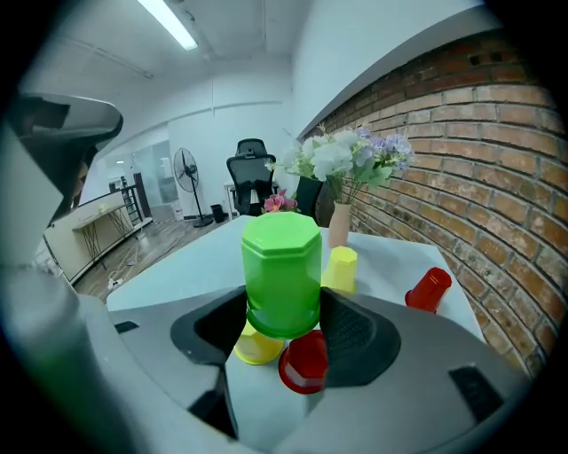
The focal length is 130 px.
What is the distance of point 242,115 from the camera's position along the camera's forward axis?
6.383 feet

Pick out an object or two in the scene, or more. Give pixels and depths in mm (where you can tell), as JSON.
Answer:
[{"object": "brick wall", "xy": [479, 151]}, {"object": "upside-down green cup", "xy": [282, 270], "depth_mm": 69}, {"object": "red cup", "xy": [304, 359]}, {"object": "yellow cup", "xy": [255, 346]}]

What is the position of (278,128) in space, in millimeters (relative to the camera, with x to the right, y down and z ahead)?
(-103, -1708, 2083)

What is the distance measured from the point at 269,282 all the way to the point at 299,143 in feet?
8.353

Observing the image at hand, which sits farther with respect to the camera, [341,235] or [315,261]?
[341,235]

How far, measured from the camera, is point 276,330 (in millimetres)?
78

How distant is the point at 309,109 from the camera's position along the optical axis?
1152 millimetres

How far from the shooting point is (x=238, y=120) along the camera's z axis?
1.972m

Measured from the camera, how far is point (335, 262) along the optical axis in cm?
21.3

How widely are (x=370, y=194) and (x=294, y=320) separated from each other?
0.818 metres

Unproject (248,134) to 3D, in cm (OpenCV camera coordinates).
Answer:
(-62.6, -160.7, 209.4)

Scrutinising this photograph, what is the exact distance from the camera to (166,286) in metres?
0.233

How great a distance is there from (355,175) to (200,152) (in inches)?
112.03

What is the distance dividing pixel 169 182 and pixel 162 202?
22.19 inches

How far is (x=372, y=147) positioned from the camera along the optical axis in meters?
0.212

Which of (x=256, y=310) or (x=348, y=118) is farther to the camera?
(x=348, y=118)

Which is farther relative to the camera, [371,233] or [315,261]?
[371,233]

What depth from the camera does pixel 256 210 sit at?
59.79 inches
